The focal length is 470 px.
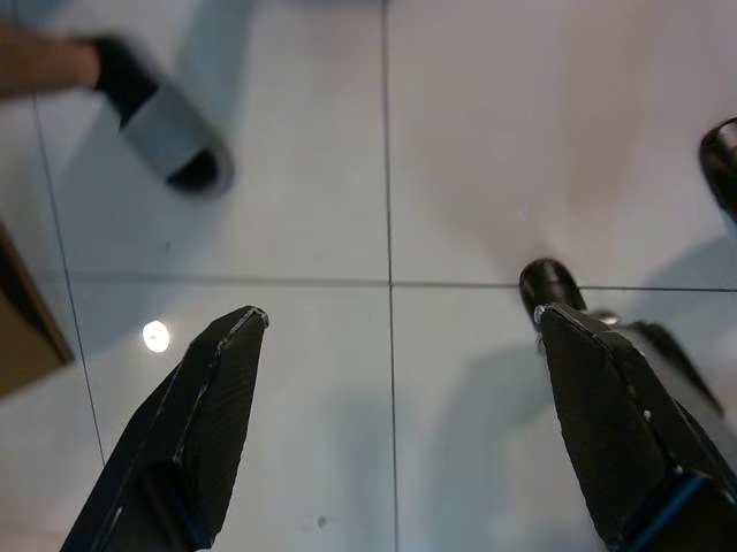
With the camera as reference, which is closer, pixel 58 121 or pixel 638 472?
pixel 638 472

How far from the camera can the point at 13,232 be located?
86.0cm

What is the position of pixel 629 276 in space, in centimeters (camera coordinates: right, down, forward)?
(32.6, 0.5, 58.9)

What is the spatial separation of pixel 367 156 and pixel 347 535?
2.070 ft

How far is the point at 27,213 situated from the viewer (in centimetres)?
85.2

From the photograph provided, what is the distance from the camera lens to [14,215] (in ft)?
2.811

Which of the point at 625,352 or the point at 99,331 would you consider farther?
the point at 99,331

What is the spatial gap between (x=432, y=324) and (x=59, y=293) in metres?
0.685

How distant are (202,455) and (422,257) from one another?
0.579m

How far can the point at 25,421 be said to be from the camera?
903 millimetres

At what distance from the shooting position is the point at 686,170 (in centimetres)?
55.5

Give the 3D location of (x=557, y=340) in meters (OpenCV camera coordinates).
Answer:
(0.041, 0.015, 0.104)

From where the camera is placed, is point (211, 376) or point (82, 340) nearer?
point (211, 376)

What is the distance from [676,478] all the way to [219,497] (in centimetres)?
7.2

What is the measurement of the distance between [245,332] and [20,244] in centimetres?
98.4

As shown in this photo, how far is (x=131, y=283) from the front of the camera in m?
0.826

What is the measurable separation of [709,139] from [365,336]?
1.627ft

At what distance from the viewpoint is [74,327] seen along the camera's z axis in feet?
2.815

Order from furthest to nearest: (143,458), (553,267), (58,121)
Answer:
1. (58,121)
2. (553,267)
3. (143,458)

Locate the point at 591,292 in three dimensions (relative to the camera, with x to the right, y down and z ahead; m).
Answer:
(0.285, 0.026, 0.605)

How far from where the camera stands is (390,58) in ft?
2.002

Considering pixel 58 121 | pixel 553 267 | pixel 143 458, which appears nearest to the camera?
pixel 143 458

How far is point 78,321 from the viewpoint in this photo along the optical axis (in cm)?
85.2
